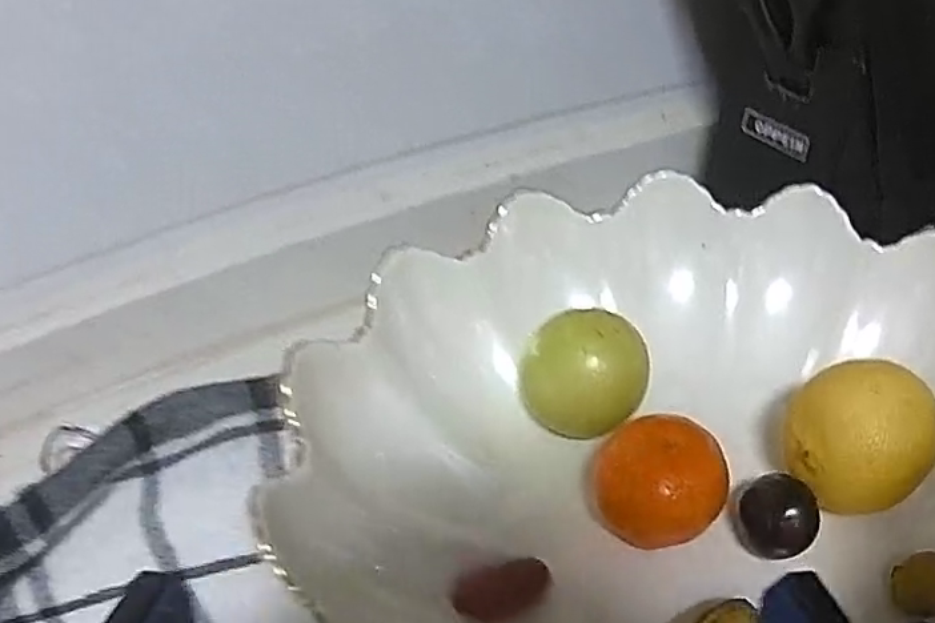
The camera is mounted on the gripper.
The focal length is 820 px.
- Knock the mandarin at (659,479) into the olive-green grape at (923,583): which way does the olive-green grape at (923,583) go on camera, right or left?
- right
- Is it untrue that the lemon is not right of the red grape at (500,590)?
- yes
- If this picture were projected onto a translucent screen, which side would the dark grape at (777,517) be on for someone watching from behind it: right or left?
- left
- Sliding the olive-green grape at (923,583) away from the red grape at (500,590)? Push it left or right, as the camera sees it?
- right
